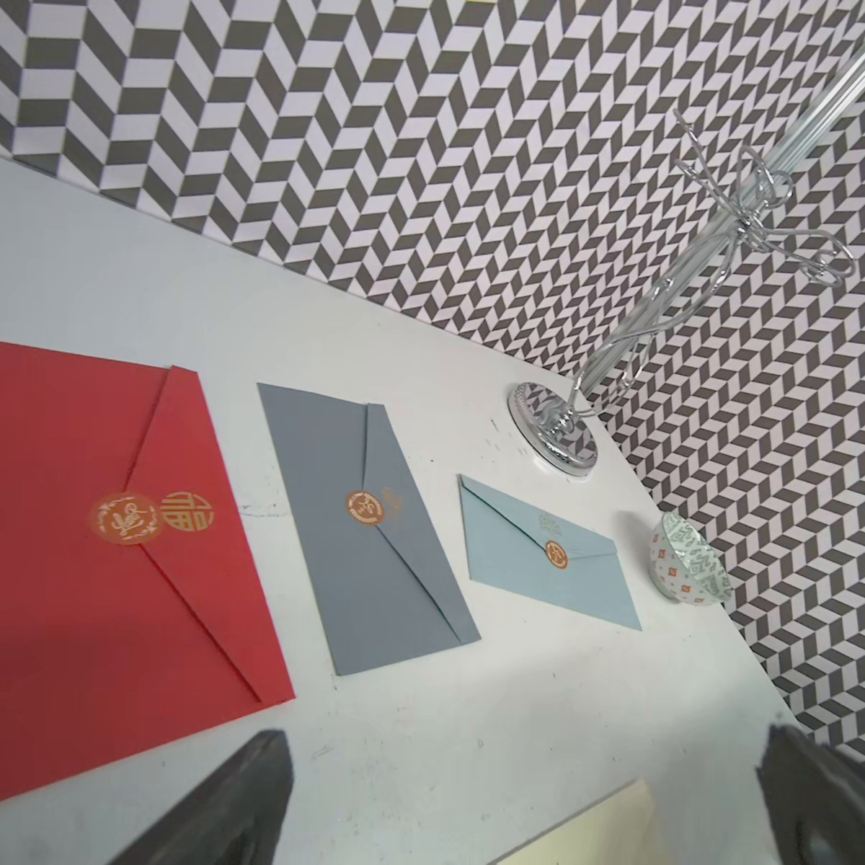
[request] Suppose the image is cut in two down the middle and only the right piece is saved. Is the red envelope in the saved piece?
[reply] no
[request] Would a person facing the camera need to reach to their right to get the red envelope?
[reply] yes
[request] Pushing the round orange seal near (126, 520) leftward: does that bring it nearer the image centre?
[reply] no
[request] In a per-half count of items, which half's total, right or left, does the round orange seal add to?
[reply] left
